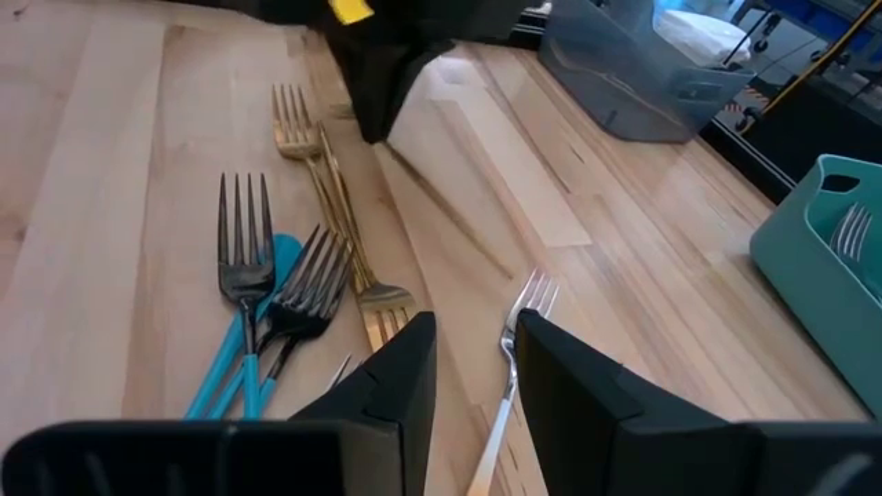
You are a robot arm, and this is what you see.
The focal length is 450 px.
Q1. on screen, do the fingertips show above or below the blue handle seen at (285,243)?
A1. below

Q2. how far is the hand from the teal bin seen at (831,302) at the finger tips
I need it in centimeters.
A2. 30.4 centimeters

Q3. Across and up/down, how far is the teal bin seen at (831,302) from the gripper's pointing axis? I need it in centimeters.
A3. 24.5 centimeters right and 7.7 centimeters down

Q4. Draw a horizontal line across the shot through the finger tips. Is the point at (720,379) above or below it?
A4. below

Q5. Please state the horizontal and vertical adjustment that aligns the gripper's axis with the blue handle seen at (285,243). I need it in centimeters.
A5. 9.2 centimeters left and 2.4 centimeters down

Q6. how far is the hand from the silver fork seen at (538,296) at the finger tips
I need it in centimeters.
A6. 16.3 centimeters

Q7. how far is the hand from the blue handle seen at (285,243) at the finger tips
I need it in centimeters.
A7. 15.8 centimeters

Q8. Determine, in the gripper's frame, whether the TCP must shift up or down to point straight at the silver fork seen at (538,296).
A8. down

